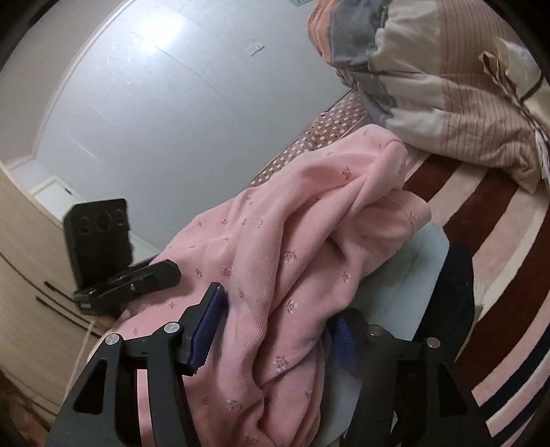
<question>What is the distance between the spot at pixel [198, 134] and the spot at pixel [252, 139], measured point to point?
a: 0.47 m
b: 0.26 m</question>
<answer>a</answer>
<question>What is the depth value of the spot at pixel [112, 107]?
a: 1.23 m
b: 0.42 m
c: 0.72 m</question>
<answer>a</answer>
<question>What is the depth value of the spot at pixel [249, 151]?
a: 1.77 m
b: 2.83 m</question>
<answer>a</answer>
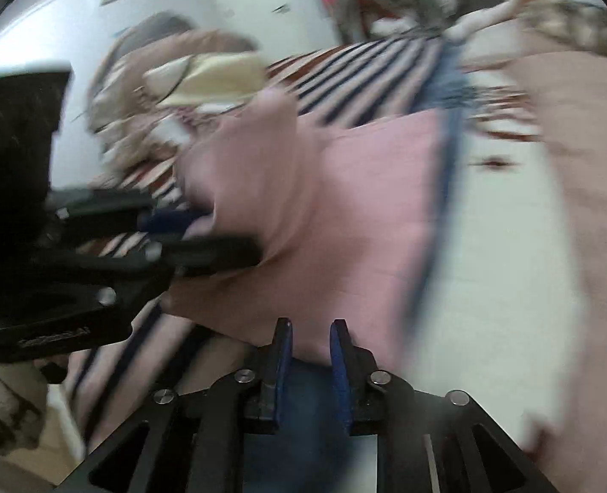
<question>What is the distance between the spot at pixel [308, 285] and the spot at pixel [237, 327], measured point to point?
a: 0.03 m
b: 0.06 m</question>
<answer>b</answer>
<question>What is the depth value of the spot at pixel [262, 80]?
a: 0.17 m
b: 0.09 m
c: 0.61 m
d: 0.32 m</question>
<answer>c</answer>
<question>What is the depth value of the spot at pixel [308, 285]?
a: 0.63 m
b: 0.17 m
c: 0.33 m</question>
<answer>b</answer>
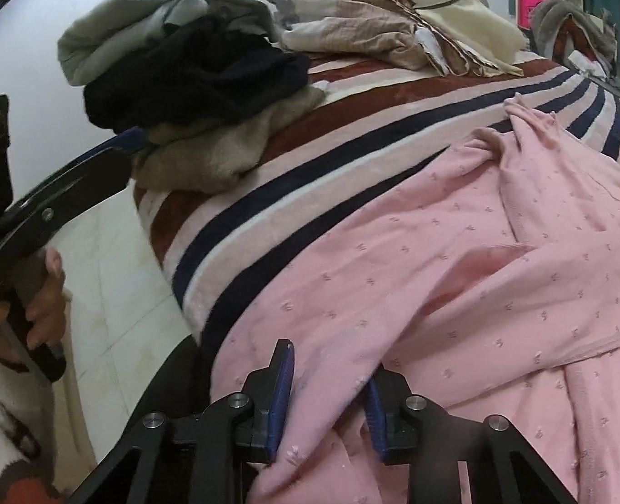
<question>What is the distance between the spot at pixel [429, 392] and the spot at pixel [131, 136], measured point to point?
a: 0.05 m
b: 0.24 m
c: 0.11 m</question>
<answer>b</answer>
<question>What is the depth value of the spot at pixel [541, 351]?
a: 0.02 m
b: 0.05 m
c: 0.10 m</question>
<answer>c</answer>
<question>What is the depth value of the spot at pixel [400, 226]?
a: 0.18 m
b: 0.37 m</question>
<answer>a</answer>
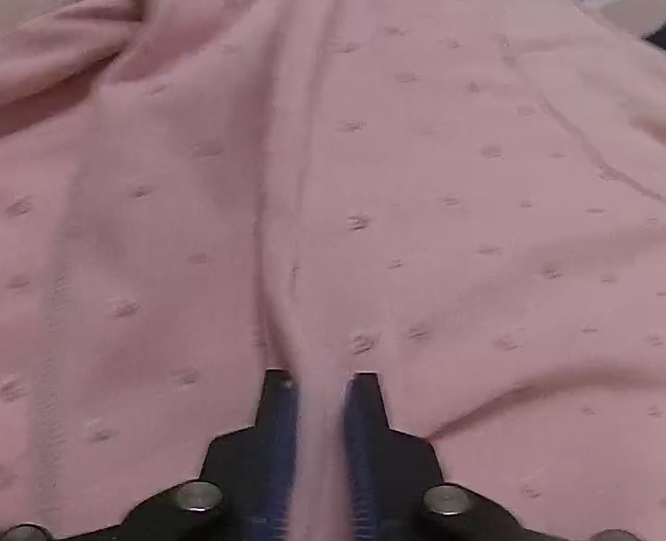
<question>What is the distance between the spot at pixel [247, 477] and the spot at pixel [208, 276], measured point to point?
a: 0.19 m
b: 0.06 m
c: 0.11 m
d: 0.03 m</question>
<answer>b</answer>
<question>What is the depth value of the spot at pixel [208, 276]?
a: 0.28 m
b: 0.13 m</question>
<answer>b</answer>
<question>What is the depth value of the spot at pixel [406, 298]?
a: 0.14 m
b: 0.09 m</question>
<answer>a</answer>
